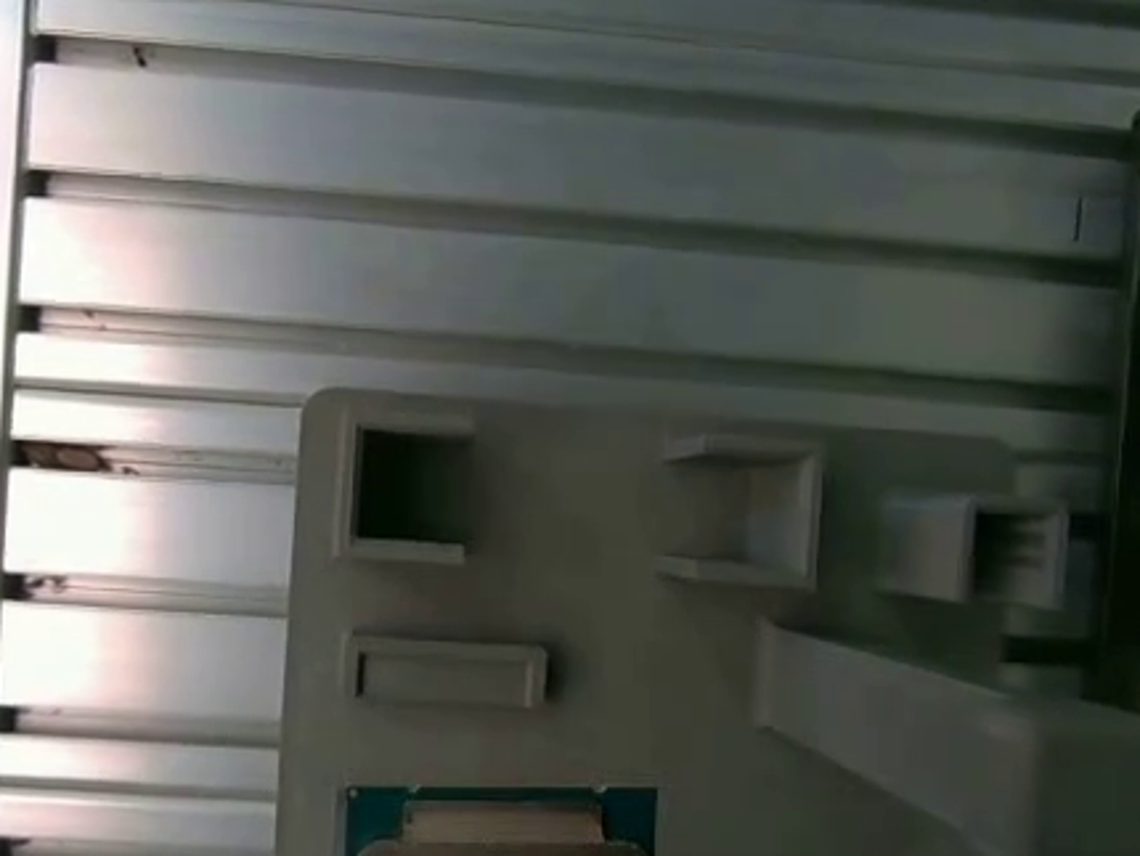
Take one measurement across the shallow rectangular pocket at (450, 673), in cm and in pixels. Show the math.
Physical size ≈ 5.5 cm
Opposite edges: (352, 667), (545, 679)
Apparent size = √((545 − 352)² + (679 − 667)²) = 193 px
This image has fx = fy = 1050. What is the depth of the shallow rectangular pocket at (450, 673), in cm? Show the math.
Distance from the camera = focal length × physical size ÷ apparent size = 1050 × 5.5 ÷ 193 = 29.9 cm
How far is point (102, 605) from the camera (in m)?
0.311
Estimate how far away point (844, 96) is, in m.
0.316
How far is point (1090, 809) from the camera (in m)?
0.177
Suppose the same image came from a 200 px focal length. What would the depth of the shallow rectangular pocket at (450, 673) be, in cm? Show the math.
Distance from the camera = focal length × physical size ÷ apparent size = 200 × 5.5 ÷ 193 = 5.7 cm
